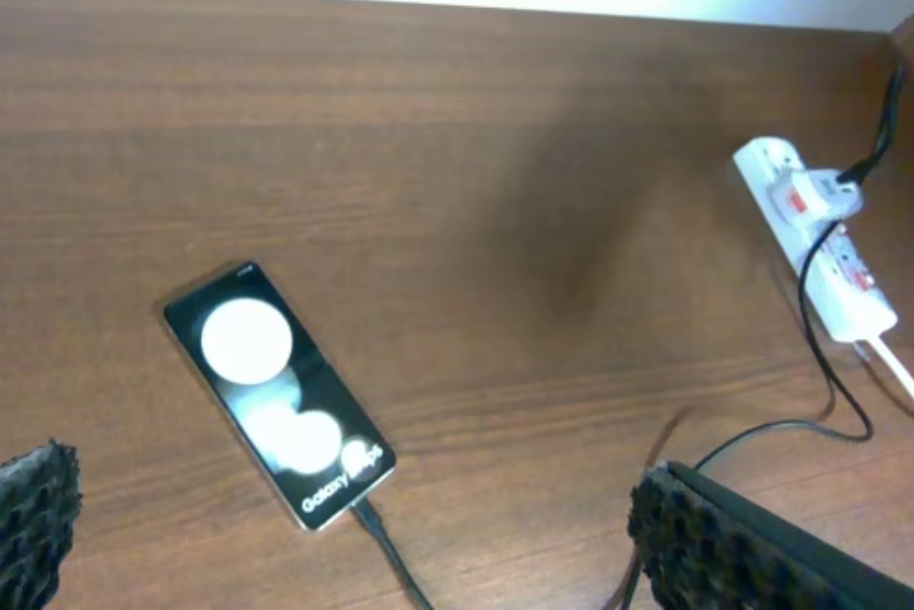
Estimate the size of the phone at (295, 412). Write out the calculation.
Real size ≈ 16.3 cm
Endpoints: (206, 284), (355, 499)
Size in pixels = √((355 - 206)² + (499 - 284)²) = 262 px
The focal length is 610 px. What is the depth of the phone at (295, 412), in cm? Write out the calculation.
Distance from the camera = focal length × real size / size in pixels = 610 × 16.3 / 262 = 38.0 cm
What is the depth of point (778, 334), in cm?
52.2
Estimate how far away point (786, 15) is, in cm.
74.8
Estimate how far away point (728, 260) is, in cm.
54.7
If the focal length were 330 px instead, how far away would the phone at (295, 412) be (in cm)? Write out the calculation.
Distance from the camera = focal length × real size / size in pixels = 330 × 16.3 / 262 = 20.5 cm
